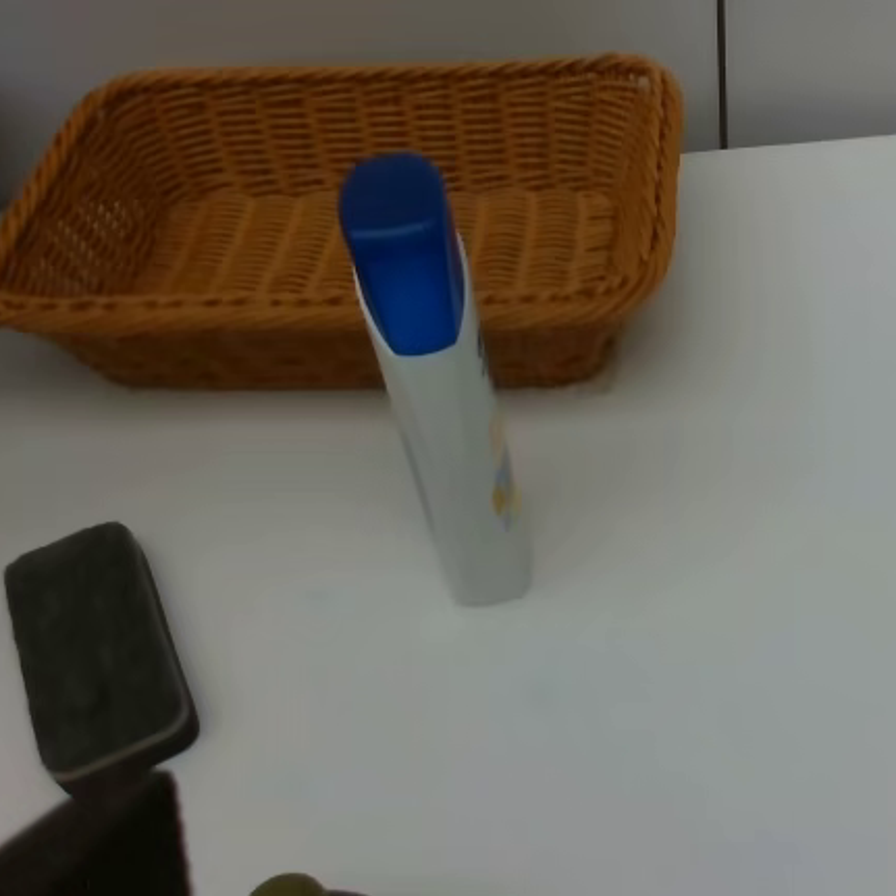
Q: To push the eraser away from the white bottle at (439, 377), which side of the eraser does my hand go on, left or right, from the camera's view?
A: right
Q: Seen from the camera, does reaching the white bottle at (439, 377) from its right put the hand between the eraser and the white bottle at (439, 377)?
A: no
